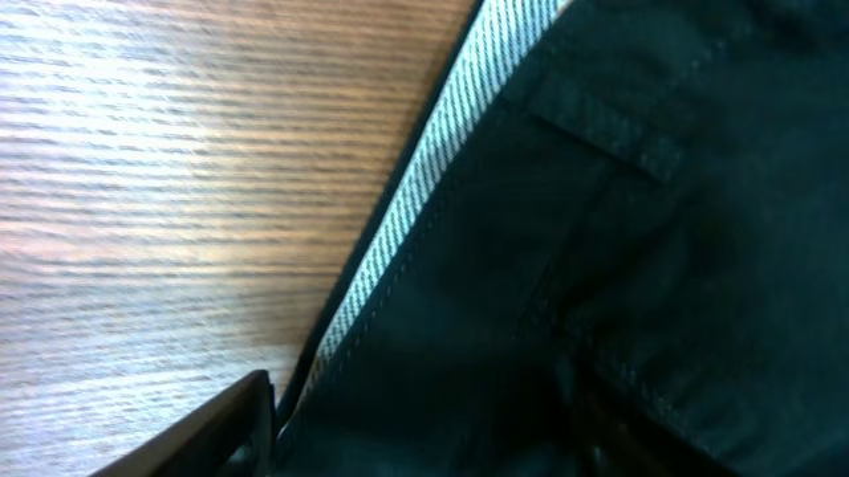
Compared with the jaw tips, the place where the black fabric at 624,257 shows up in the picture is higher.
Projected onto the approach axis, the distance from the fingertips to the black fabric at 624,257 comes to 1.3 inches.
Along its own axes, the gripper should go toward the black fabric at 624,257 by 2.2 inches right and 0.6 inches up.
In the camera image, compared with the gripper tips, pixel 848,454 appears lower.
